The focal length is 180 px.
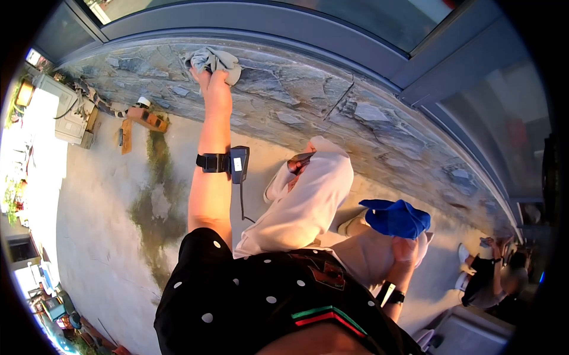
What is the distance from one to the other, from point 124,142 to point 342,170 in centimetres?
118.2

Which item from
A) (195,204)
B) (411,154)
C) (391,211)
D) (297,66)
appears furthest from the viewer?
(411,154)

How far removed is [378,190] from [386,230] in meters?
0.56

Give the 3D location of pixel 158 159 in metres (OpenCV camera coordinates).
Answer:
(-0.644, -0.107, 0.826)

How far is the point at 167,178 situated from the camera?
834 mm

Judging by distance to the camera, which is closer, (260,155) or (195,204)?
(195,204)

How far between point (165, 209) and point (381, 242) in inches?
38.72

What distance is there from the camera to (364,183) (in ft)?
2.90

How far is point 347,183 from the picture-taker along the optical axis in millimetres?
430

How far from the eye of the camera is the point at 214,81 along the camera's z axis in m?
0.27

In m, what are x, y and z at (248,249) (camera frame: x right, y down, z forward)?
(-0.077, 0.179, 0.435)

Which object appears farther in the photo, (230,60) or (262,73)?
(262,73)

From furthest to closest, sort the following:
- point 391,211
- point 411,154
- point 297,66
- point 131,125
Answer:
point 131,125 → point 411,154 → point 391,211 → point 297,66

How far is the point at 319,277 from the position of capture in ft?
0.86

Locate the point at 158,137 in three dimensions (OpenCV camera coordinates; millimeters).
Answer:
(-665, -232, 832)

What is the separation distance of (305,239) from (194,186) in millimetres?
282

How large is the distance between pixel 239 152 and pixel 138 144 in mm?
895

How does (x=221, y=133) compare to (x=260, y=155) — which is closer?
(x=221, y=133)

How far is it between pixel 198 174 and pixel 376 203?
17.13 inches

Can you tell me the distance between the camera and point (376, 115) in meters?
0.34

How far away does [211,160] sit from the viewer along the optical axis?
31.6 cm

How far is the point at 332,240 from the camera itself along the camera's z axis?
0.84 m

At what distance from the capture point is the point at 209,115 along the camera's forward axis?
0.30 meters
